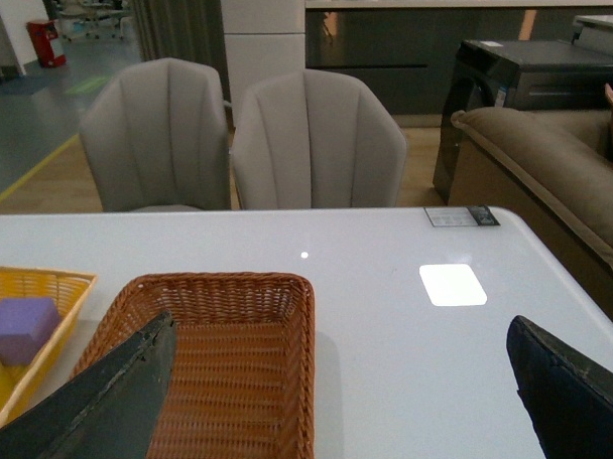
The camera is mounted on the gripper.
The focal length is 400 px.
Depth estimate for pixel (590, 441), please.
=> about 7.3 cm
Camera-wise, the brown sofa near (550, 181) or pixel (393, 375), which is closer? Answer N/A if you can't see it.
=> pixel (393, 375)
I need to know: is pixel (536, 346) nearer the camera than pixel (221, 333) is? (yes/no)
=> yes
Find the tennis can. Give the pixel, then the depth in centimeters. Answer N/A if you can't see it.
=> N/A
From where this photo was taken, how far away is the worktop near (409, 342)? Answer N/A if you can't see it.
=> about 54.0 cm
